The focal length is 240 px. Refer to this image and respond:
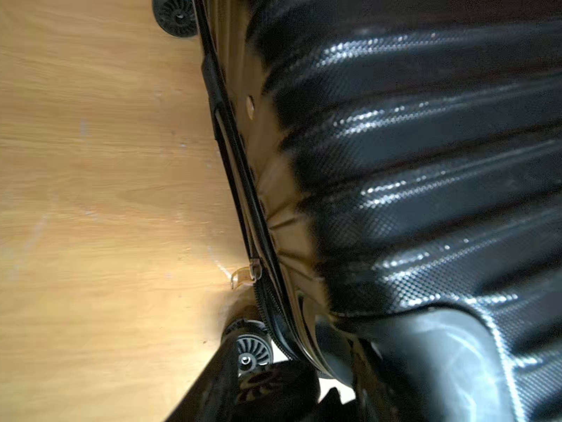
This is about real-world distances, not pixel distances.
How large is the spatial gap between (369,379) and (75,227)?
11.50 inches

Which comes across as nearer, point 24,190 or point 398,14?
point 398,14

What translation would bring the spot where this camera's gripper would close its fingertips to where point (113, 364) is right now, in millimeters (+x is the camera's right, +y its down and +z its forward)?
(-165, 90, 138)

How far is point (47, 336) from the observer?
0.746 ft

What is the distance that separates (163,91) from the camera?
0.271 metres

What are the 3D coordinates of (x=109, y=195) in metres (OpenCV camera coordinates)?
(-0.178, -0.015, 0.250)

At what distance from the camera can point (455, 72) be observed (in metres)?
0.066

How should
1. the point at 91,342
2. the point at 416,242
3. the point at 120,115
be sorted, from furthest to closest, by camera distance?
the point at 120,115 → the point at 91,342 → the point at 416,242

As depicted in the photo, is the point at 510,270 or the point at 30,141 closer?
the point at 510,270

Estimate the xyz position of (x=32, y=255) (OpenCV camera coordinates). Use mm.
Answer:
(-240, 40, 233)

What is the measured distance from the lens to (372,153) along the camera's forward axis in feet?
0.200

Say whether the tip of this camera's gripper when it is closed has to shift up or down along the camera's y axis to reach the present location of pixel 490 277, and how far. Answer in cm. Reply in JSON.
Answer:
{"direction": "up", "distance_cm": 3.4}

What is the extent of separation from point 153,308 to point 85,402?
9.5 centimetres

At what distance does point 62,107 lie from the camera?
253mm

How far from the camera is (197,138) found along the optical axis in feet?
0.887

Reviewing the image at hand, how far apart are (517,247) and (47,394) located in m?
0.356

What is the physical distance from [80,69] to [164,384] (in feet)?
1.058

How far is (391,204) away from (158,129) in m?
0.276

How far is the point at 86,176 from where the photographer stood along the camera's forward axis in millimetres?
249

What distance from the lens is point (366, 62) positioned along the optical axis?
6.2 cm

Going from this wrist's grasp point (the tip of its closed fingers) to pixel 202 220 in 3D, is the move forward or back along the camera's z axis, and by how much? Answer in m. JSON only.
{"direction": "forward", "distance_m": 0.166}

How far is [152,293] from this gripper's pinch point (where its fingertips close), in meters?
0.203

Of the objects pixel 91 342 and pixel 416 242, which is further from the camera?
pixel 91 342

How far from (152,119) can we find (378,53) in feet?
0.885

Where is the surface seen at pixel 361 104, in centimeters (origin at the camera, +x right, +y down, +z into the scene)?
(2.1, -2.6, 6.1)

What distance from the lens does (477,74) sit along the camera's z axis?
67mm

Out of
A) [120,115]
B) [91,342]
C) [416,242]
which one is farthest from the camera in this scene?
[120,115]
